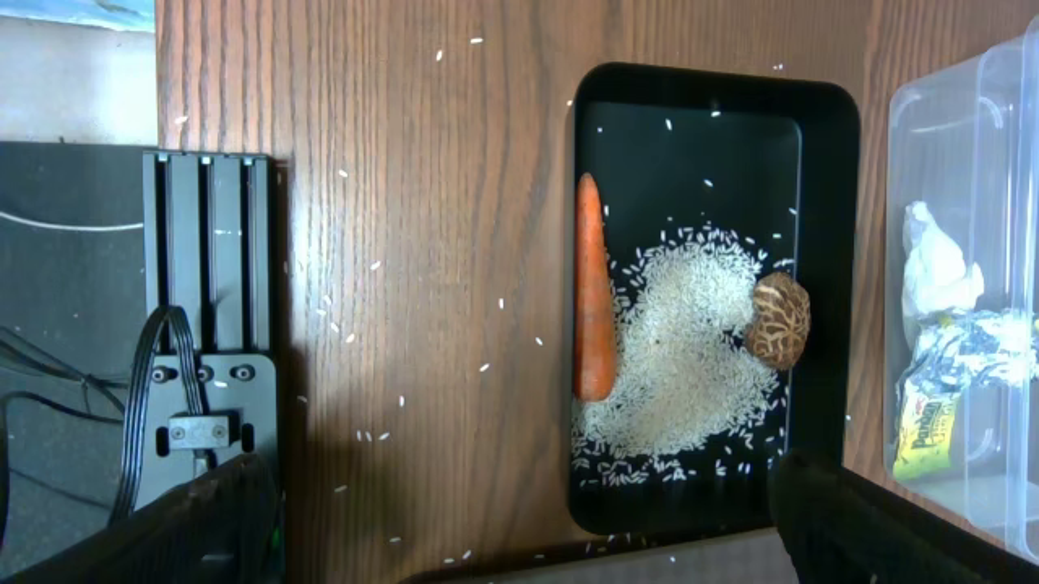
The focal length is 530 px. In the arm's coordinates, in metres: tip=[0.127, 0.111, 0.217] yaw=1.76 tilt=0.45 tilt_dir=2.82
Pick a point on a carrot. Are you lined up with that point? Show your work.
Carrot: pixel (596, 338)
Going straight down, the gripper lands at: (434, 323)
Offset right in the picture ≈ 0.092 m
Offset up in the picture ≈ -0.006 m
Picture right, in the arm's axes = (cos(yaw), sin(yaw)) = (cos(1.76), sin(1.76)) = (-0.188, 0.982)
Picture up, in the arm's axes = (-sin(yaw), cos(yaw)) = (-0.982, -0.188)
Move = offset right × picture right + offset up × picture up = 0.092 × (-0.188, 0.982) + (-0.006) × (-0.982, -0.188) = (-0.011, 0.091) m
Goal = tip + move = (0.127, 0.111) + (-0.011, 0.091) = (0.116, 0.202) m
Length of the move = √((-0.011)² + 0.091²) = 0.092 m
Lined up (within 0.02 m)? 0.092 ≥ 0.02, so no
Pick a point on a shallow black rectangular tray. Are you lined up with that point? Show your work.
Shallow black rectangular tray: pixel (773, 148)
Going straight down, the gripper lands at: (434, 323)
Offset right in the picture ≈ 0.224 m
Offset up in the picture ≈ 0.116 m
Picture right, in the arm's axes = (cos(yaw), sin(yaw)) = (cos(1.76), sin(1.76)) = (-0.188, 0.982)
Picture up, in the arm's axes = (-sin(yaw), cos(yaw)) = (-0.982, -0.188)
Move = offset right × picture right + offset up × picture up = 0.224 × (-0.188, 0.982) + 0.116 × (-0.982, -0.188) = (-0.156, 0.198) m
Goal = tip + move = (0.127, 0.111) + (-0.156, 0.198) = (-0.029, 0.309) m
Length of the move = √((-0.156)² + 0.198²) = 0.252 m
Lined up (within 0.02 m)? 0.252 ≥ 0.02, so no
